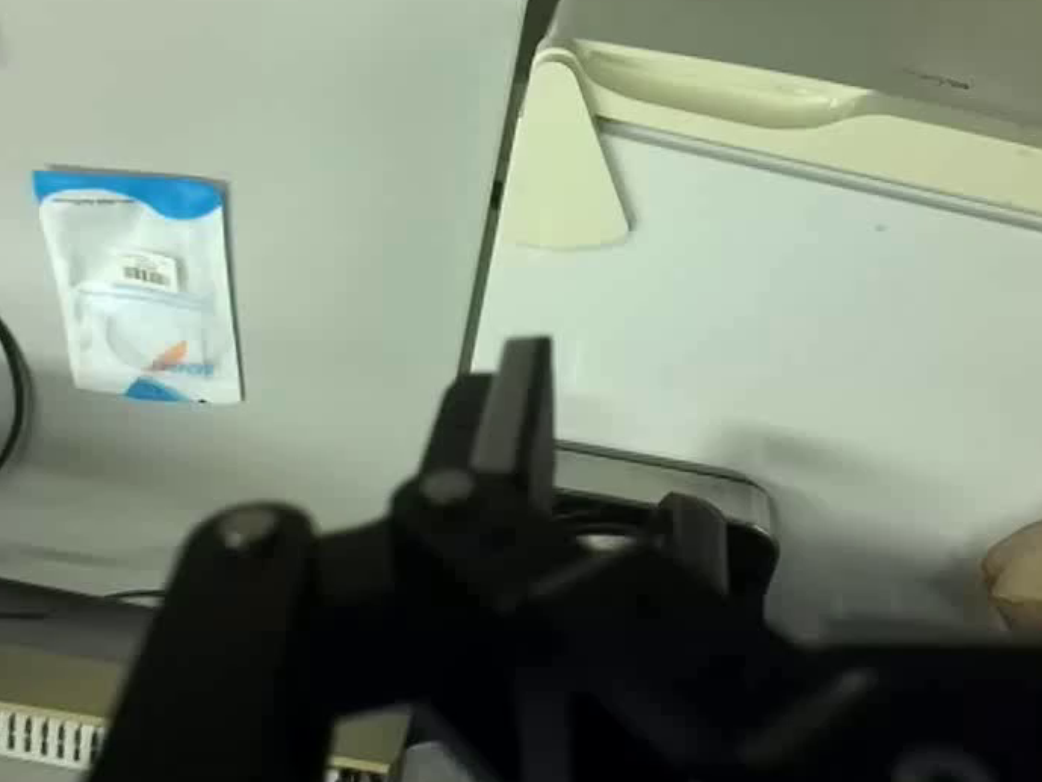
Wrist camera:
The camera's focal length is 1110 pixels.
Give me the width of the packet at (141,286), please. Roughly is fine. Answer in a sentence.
The packet at (141,286) measures 12cm across.
